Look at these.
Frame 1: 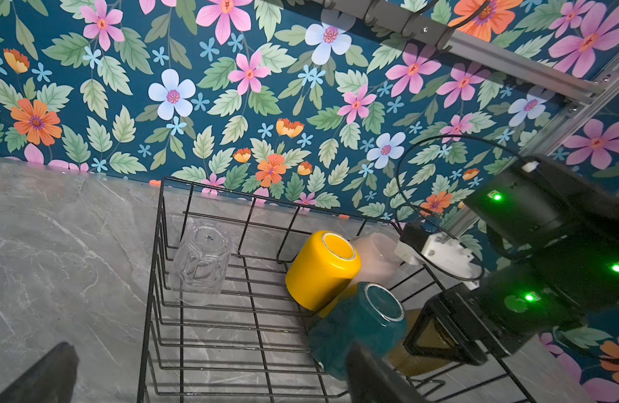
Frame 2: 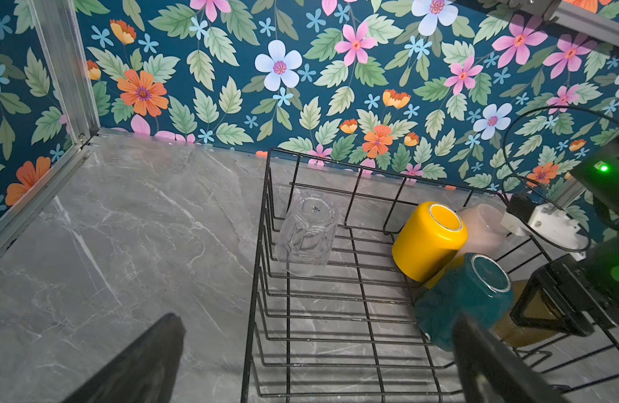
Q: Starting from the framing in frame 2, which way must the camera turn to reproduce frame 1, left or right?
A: right
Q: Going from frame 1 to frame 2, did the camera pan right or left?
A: left
